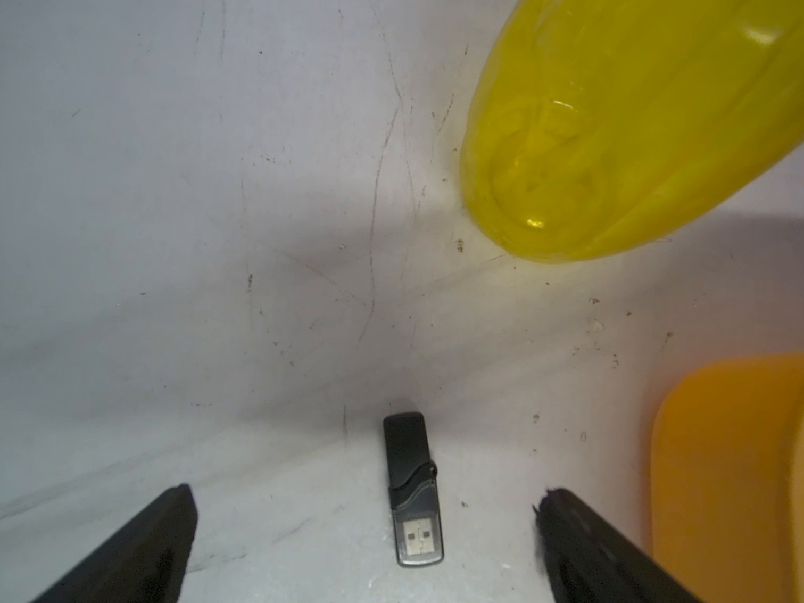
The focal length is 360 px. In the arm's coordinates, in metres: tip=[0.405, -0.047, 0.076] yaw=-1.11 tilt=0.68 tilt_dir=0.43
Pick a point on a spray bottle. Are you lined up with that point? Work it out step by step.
Spray bottle: at (644, 130)
Going straight down, the gripper lands at: (371, 464)
Offset right in the picture ≈ 0.068 m
Offset up in the picture ≈ 0.088 m
Picture right, in the arm's axes = (cos(yaw), sin(yaw)) = (cos(-1.11), sin(-1.11)) = (0.445, -0.896)
Picture up, in the arm's axes = (-sin(yaw), cos(yaw)) = (0.896, 0.445)
Move = offset right · picture right + offset up · picture up = 0.068 · (0.445, -0.896) + 0.088 · (0.896, 0.445) = (0.109, -0.022) m
Goal = tip + move = (0.405, -0.047) + (0.109, -0.022) = (0.514, -0.069) m
Length of the move = √(0.109² + (-0.022)²) = 0.111 m
Lined up (within 0.02 m)? 0.111 ≥ 0.02, so no
